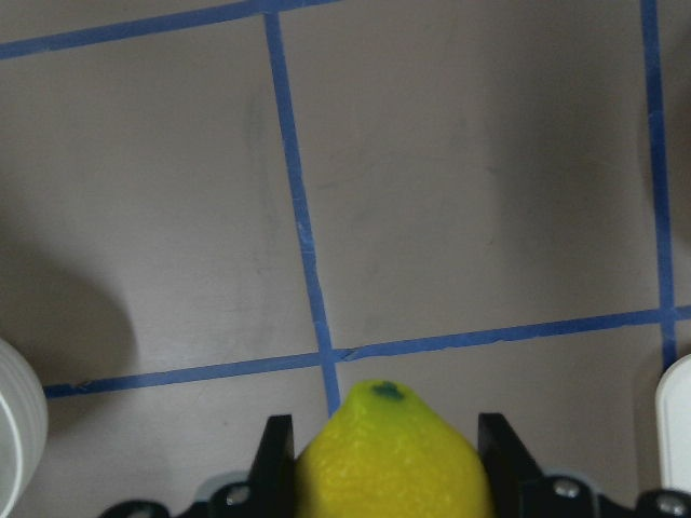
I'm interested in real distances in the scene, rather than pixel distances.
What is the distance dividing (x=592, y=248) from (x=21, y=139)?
1.294ft

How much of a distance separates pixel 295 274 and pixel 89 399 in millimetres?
182

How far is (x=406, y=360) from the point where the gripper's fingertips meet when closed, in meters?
0.199

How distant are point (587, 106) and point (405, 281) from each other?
163 millimetres

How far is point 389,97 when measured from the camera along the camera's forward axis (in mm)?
327

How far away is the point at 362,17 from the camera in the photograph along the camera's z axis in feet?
1.047

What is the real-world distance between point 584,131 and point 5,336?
1.406 ft

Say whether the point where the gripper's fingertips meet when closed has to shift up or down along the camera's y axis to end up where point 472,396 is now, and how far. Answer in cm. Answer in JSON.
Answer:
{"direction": "down", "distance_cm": 4.1}

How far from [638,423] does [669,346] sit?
60 mm

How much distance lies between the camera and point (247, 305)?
13.93 inches

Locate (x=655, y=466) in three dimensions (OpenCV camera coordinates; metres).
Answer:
(0.224, 0.151, 0.362)

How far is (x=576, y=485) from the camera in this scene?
0.355 feet

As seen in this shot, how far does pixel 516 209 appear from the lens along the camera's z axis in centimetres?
33.6

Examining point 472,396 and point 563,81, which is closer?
point 563,81

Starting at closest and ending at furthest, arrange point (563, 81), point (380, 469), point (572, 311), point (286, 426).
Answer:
point (380, 469) → point (286, 426) → point (563, 81) → point (572, 311)

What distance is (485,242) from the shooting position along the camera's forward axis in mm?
340

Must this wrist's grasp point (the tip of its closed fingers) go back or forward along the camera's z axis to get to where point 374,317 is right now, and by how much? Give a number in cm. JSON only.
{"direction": "forward", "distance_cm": 19.2}

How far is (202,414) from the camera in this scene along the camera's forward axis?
369 mm

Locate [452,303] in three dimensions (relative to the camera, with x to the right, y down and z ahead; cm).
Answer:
(7.3, 3.1, 34.8)

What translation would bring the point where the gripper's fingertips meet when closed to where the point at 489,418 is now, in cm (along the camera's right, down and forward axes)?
(3.0, -1.0, -1.1)

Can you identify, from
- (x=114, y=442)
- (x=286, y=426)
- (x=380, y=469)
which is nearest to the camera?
(x=380, y=469)

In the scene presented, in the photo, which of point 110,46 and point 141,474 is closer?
point 110,46

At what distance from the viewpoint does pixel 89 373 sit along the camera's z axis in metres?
0.367

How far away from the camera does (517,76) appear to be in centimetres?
32.1

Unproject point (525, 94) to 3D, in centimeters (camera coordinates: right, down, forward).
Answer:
(11.4, -10.6, 32.3)

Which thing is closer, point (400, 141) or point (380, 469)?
point (380, 469)

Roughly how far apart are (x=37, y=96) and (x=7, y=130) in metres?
0.032
